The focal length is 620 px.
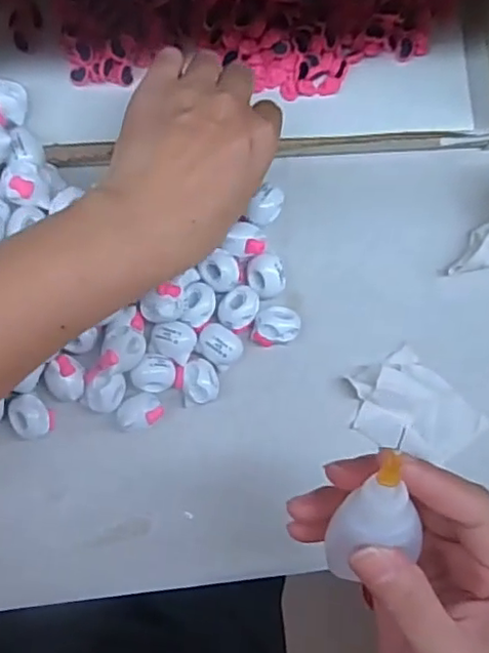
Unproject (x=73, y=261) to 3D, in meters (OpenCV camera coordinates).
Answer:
(-0.067, -0.024, 0.237)

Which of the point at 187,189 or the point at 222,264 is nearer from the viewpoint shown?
the point at 187,189

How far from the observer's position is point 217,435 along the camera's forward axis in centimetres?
35.7

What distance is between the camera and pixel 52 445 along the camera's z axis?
32.7 centimetres

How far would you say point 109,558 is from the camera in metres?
0.33

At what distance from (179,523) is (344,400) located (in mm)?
122

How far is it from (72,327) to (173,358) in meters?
0.11

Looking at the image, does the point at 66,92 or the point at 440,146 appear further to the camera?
the point at 440,146

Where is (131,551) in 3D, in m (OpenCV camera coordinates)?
(-0.064, 0.129, 0.332)

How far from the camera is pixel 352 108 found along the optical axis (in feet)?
1.28

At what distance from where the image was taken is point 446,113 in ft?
1.31

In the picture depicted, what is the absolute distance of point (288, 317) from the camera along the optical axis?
358 millimetres

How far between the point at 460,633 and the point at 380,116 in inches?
11.12

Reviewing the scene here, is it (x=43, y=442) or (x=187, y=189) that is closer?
(x=187, y=189)

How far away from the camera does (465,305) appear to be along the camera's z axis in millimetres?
407

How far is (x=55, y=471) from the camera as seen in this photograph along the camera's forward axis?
32.7 centimetres

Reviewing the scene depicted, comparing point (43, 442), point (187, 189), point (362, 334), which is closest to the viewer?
point (187, 189)

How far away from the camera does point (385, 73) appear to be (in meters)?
0.40

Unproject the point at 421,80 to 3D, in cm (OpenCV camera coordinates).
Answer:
(9.6, -13.7, 40.0)

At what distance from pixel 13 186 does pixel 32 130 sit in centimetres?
4.5

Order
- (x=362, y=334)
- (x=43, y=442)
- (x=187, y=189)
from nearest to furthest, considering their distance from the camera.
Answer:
(x=187, y=189) → (x=43, y=442) → (x=362, y=334)

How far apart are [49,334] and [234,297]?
0.14 metres

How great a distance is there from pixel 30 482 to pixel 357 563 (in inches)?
7.50
